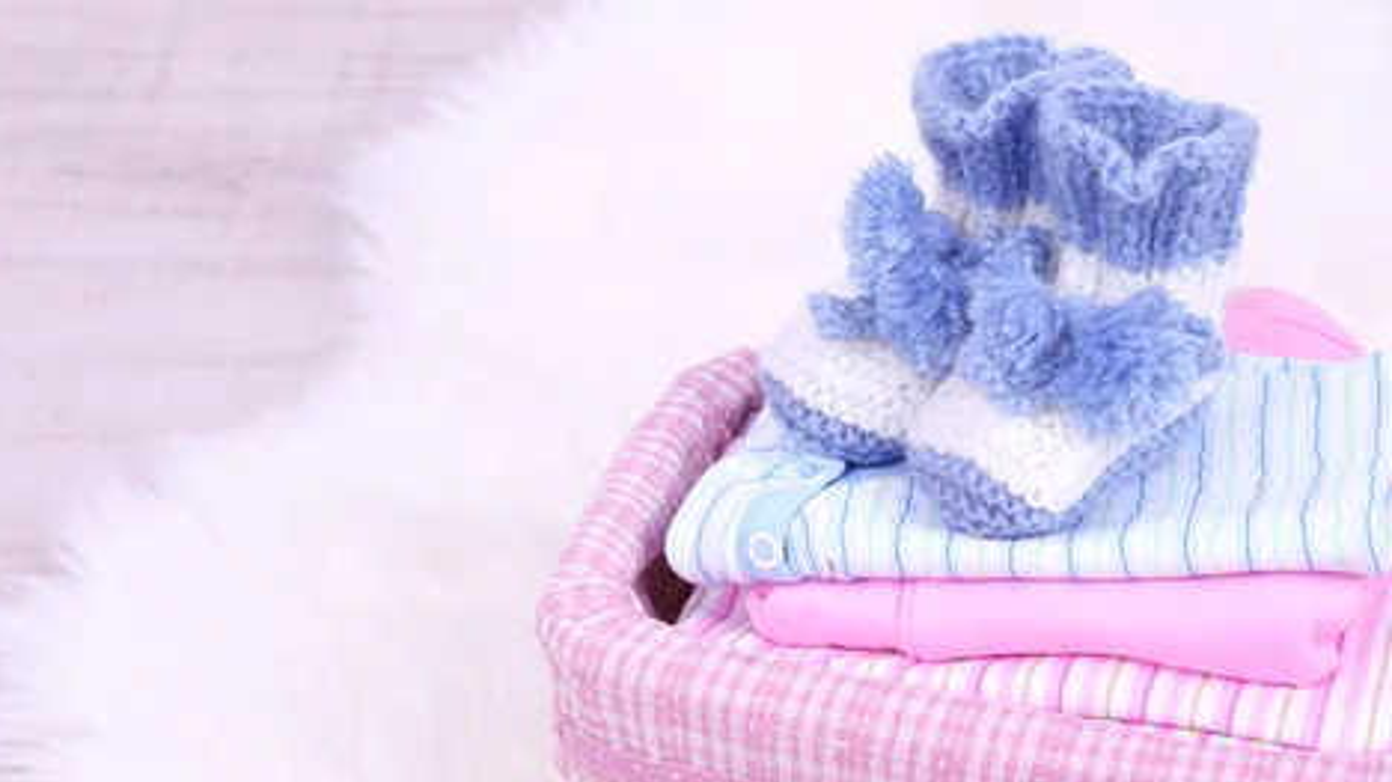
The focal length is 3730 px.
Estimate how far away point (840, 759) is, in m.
1.064
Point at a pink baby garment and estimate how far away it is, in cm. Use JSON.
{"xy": [1081, 622], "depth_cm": 107.1}
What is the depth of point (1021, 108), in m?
1.079
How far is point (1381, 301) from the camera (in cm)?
148.0
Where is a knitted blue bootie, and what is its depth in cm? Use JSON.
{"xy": [1096, 313], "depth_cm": 105.7}
